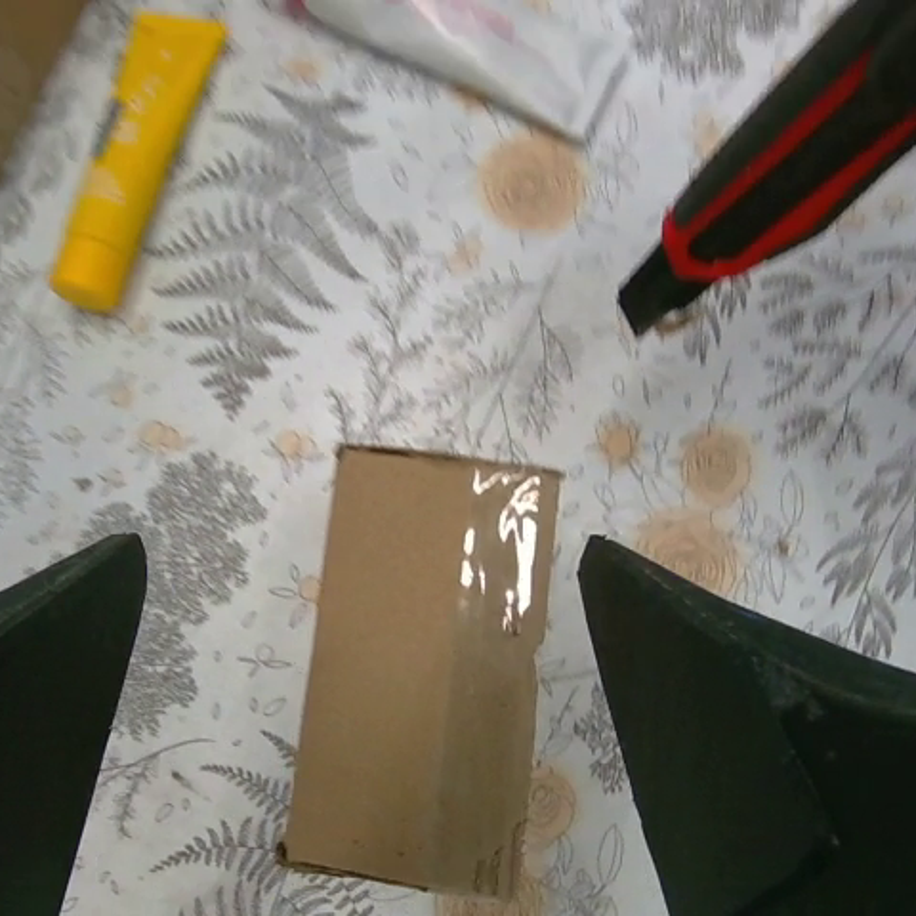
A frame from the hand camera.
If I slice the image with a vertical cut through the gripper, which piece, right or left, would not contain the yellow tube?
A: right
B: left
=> A
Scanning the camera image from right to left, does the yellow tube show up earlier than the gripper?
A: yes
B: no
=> B
